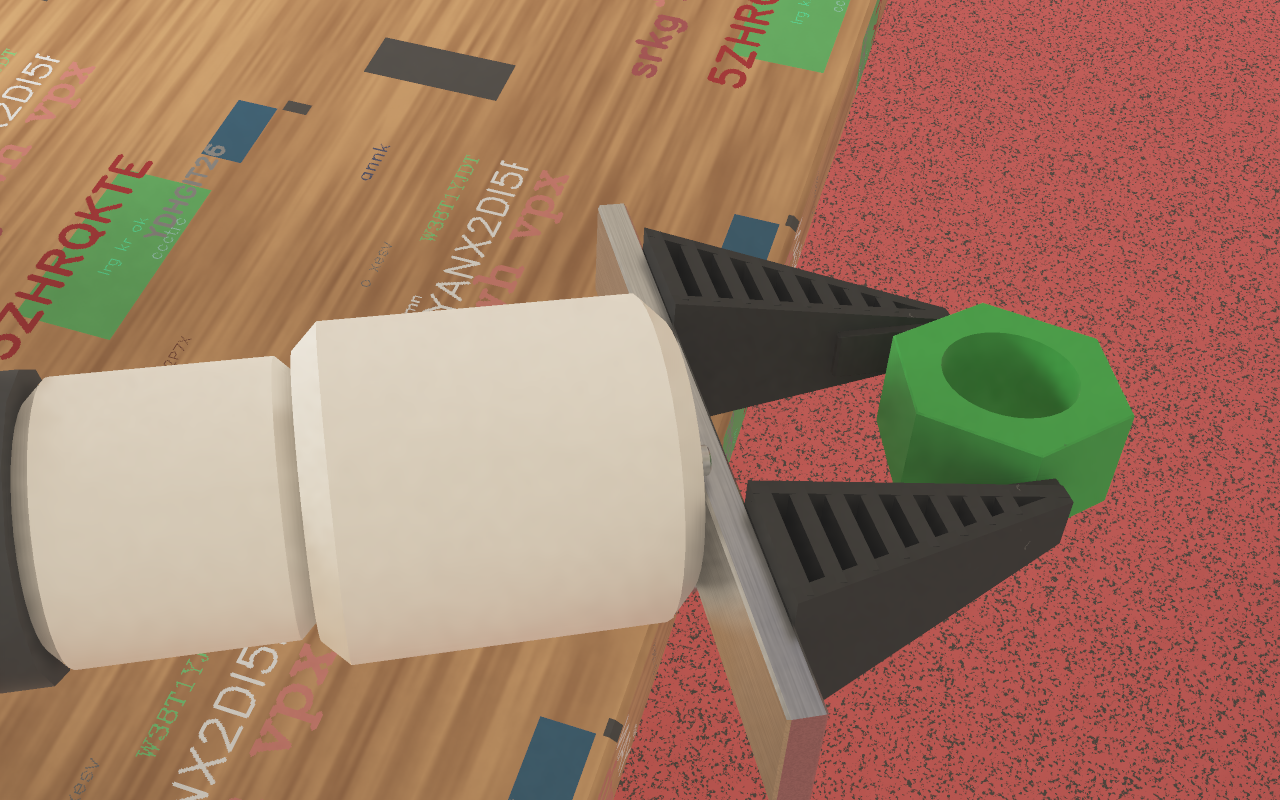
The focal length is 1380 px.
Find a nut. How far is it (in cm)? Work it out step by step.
Location: (1005, 383)
Edge pixels: (884, 382), (1129, 429)
Size in pixels = sqrt((1129 - 884)^2 + (429 - 382)^2) = 249 px
Real size ≈ 4.3 cm
Distance from the camera = focal length * real size / size in pixels = 1380 * 4.3 / 249 = 23.8 cm
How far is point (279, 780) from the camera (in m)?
0.331
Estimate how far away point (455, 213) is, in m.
0.435
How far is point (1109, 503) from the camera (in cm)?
110.4
